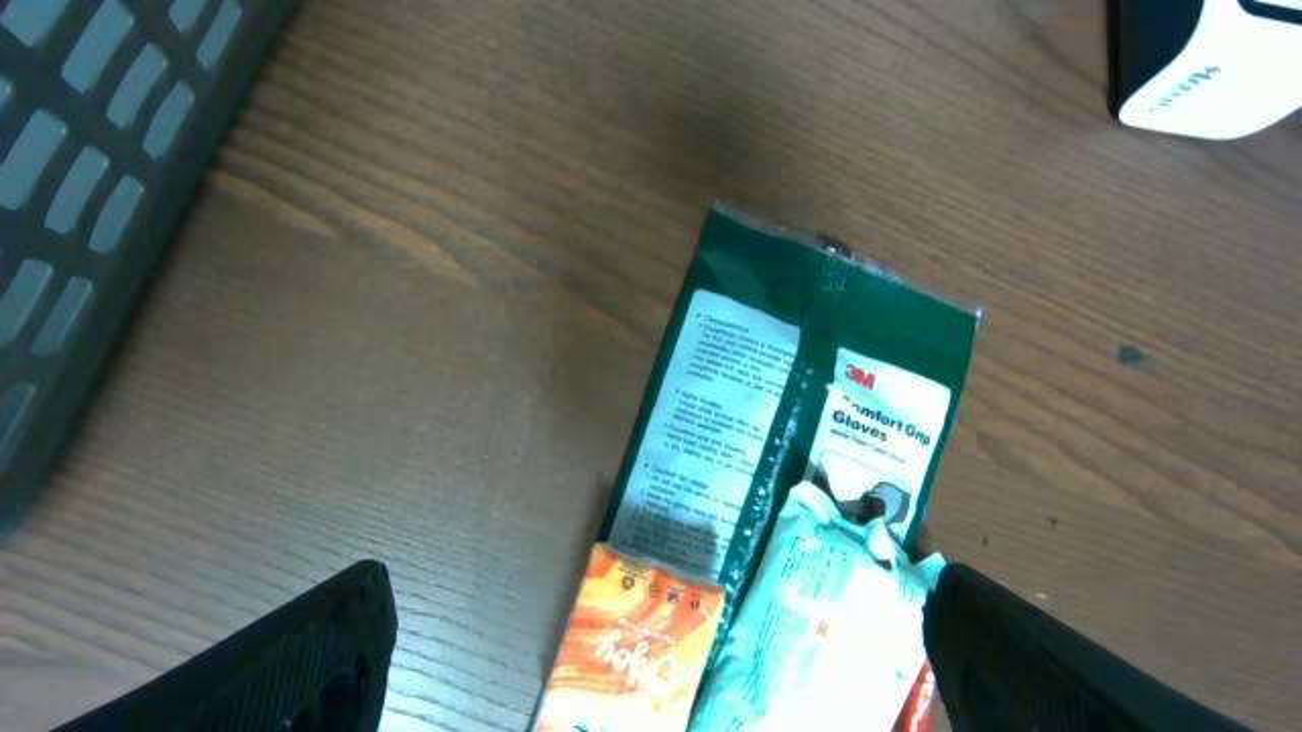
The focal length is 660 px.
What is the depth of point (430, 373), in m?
0.271
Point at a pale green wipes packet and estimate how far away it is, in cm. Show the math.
Position in the image: (824, 649)
Endpoints: (742, 602), (915, 678)
Apparent size = √((915 - 742)² + (678 - 602)²) = 189 px
Real size ≈ 7.4 cm
Depth = focal length × real size / apparent size = 660 × 7.4 / 189 = 25.8 cm
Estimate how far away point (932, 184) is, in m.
0.325
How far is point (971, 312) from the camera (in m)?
0.318
